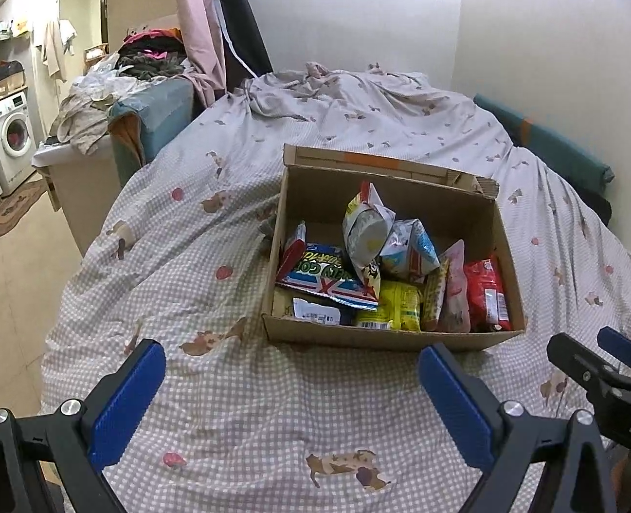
Input: Measure the straight-line distance from the surface at (289, 117) to the surface at (423, 47). [millimeters]
Output: 1204
Input: Need to know the nearer one: the surface at (289, 117) or the surface at (287, 45).
Output: surface at (289, 117)
Input: How far is the surface at (287, 45) away from the surface at (257, 261) in millimeters?
Output: 1434
Input: Range to the surface at (423, 47) in millimeters?
Output: 1402
Input: Verify: the surface at (257, 261) has smaller depth from the camera than the surface at (158, 323). Yes or no?
Output: No.
Input: i need the depth for the surface at (171, 444)
[millimeters]
Output: 212
Input: Along the viewing direction, how far away is the surface at (395, 34) in millimeters?
Output: 1340
